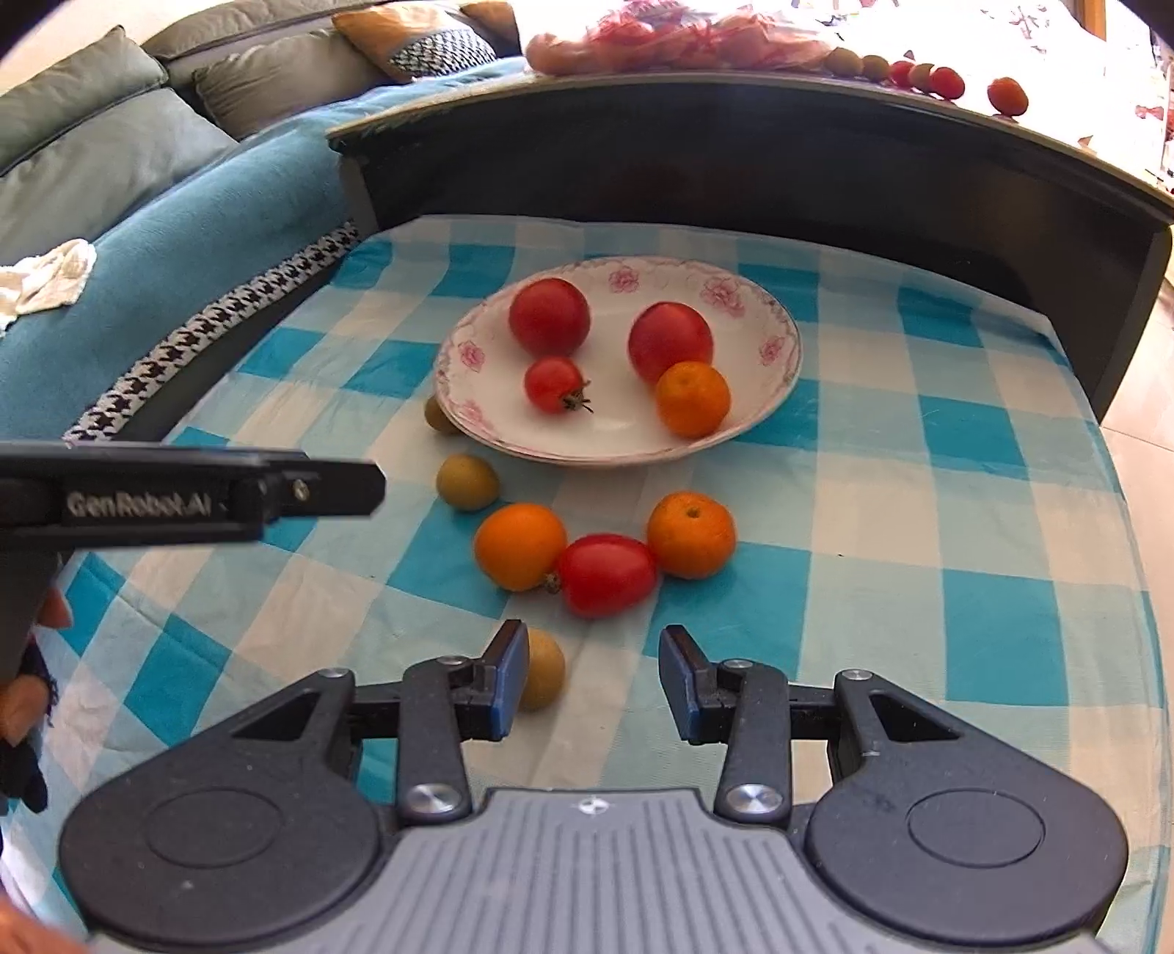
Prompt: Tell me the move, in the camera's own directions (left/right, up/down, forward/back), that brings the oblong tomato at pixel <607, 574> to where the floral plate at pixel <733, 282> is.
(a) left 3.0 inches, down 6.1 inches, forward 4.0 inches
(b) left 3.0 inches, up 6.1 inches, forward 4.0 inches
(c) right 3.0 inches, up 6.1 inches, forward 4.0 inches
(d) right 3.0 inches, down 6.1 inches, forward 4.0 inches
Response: c

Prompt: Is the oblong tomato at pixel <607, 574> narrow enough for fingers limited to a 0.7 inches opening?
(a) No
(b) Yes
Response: a

